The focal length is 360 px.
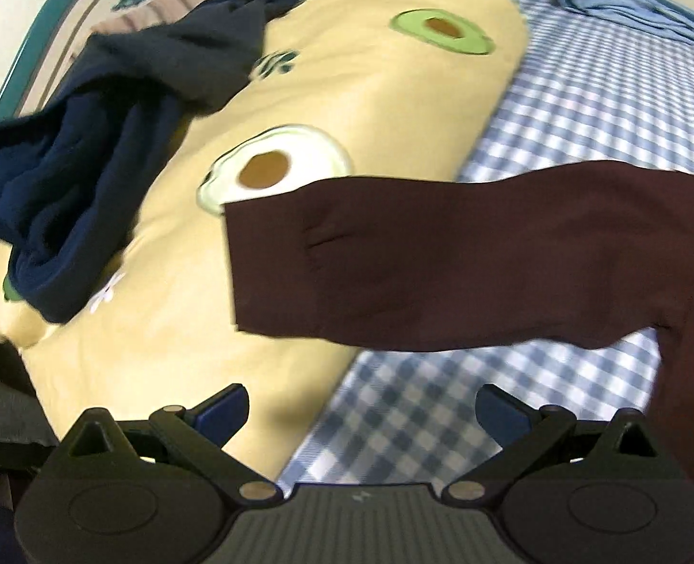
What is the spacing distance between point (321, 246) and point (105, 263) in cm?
25.0

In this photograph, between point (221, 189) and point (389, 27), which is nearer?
point (221, 189)

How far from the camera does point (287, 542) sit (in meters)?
0.045

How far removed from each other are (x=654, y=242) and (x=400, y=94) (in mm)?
288

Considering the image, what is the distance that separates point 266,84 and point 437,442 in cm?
42.7

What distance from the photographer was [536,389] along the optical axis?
244mm

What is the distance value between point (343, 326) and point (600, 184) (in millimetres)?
293

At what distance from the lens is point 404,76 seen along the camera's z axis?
31.6cm

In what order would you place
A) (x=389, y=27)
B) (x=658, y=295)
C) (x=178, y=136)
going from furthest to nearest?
(x=178, y=136), (x=389, y=27), (x=658, y=295)

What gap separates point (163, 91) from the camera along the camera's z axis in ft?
1.191

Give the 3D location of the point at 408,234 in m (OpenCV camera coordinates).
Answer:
(0.050, -0.038, 0.286)

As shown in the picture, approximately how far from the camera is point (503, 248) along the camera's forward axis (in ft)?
0.957

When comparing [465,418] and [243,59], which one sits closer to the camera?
[465,418]

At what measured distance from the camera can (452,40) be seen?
350 millimetres

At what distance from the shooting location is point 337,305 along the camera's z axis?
0.846 ft

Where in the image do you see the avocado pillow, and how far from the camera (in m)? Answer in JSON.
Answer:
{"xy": [359, 89], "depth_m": 0.305}

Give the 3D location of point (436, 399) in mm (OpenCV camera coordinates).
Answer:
(71, 93, 268)

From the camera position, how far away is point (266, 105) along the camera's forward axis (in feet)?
1.132
